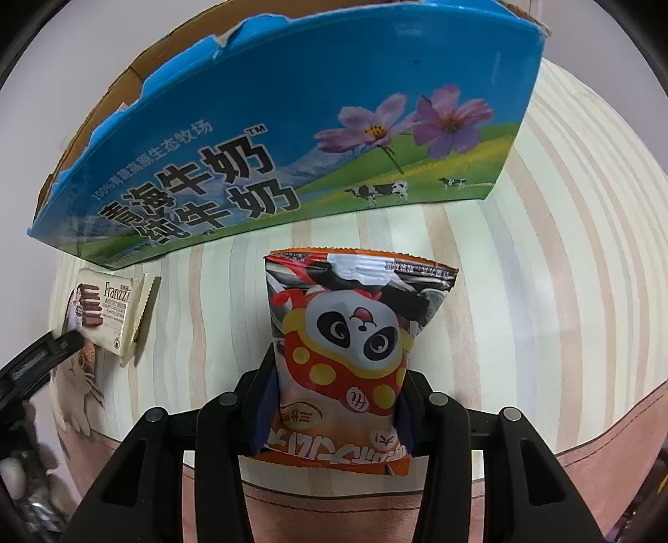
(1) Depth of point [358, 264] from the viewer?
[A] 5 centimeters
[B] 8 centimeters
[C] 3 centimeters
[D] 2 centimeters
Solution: B
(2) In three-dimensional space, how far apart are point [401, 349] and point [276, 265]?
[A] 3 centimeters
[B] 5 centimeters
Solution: B
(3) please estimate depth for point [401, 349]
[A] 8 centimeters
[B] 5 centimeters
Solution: A
